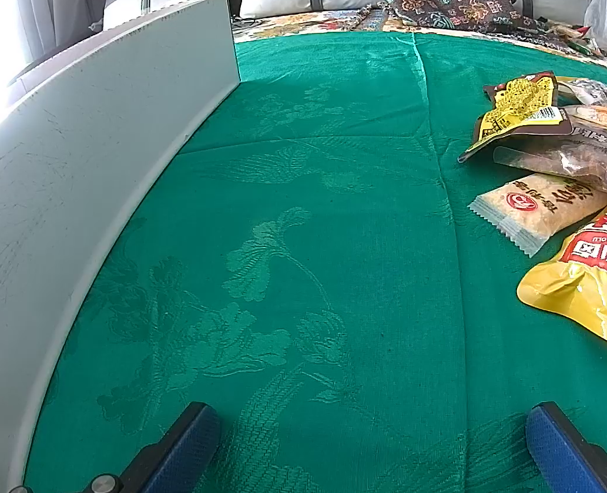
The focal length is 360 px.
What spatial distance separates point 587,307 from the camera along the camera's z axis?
0.104 metres

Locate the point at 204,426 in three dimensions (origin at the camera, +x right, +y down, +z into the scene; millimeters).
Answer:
(-33, 54, 100)

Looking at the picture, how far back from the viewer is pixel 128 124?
18.8 cm

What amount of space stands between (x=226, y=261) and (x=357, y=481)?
0.356 feet

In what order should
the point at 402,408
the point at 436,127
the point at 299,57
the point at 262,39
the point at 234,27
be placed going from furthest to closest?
the point at 234,27 > the point at 262,39 > the point at 299,57 > the point at 436,127 > the point at 402,408

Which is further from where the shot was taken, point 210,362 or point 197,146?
point 197,146

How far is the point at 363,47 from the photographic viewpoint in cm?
38.9

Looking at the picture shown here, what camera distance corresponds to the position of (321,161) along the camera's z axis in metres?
0.210

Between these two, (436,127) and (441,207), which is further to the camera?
(436,127)

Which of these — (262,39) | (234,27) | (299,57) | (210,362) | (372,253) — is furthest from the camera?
(234,27)

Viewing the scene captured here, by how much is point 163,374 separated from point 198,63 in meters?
0.225

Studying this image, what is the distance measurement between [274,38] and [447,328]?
1.656 feet

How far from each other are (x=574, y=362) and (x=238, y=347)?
0.128m

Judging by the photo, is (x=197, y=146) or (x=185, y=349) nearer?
(x=185, y=349)

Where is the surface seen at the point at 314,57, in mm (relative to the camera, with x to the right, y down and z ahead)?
(3, -215, 374)

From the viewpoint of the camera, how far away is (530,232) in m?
0.139

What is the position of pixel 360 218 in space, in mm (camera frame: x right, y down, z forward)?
(27, -14, 171)

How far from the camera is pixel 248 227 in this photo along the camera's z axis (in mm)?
178

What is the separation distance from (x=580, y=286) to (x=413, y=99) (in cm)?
20.6

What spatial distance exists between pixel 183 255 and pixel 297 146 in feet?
0.335

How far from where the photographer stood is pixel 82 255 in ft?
0.530

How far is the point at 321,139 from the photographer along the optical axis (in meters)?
0.229

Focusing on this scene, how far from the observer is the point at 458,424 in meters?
0.098
